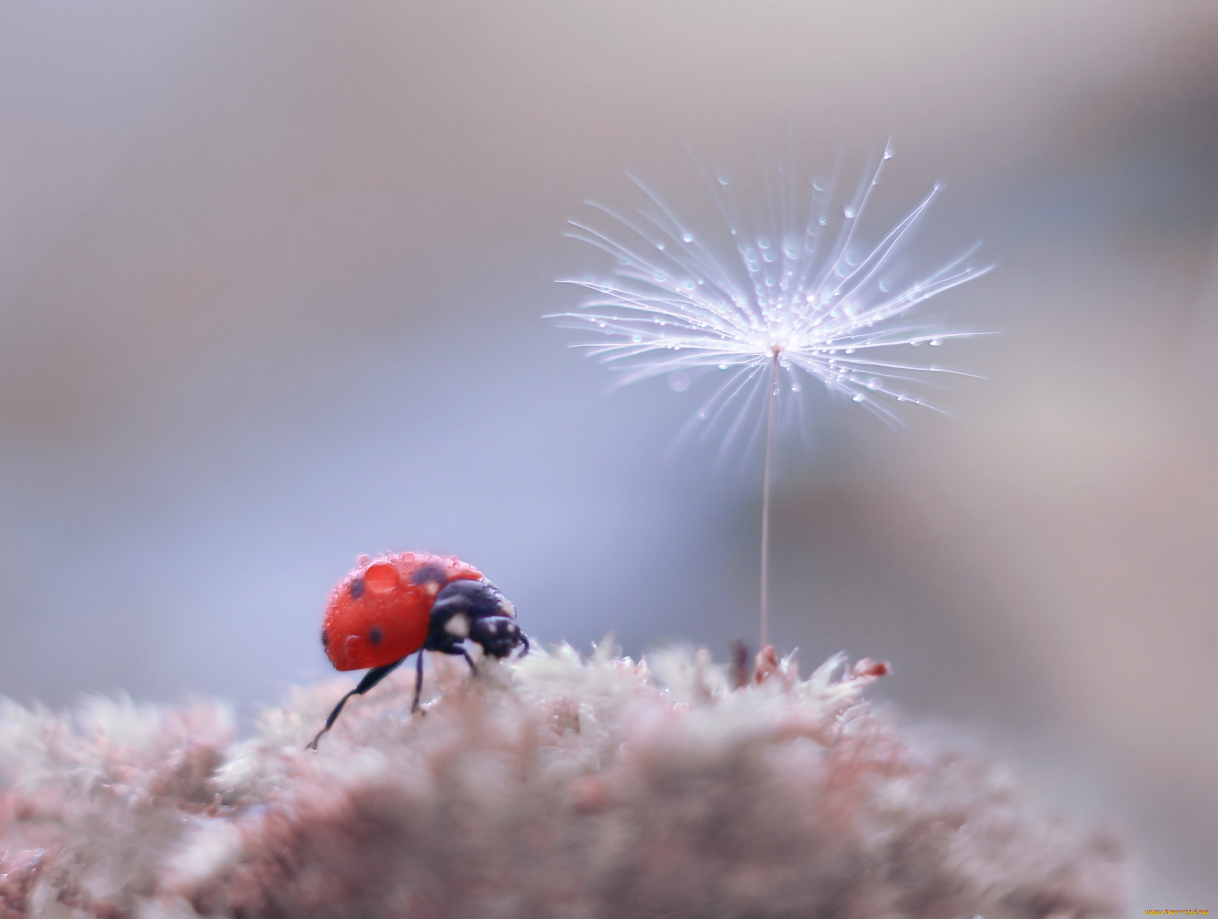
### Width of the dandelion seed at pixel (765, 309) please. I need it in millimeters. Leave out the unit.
16

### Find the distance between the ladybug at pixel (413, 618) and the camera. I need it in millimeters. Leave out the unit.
30

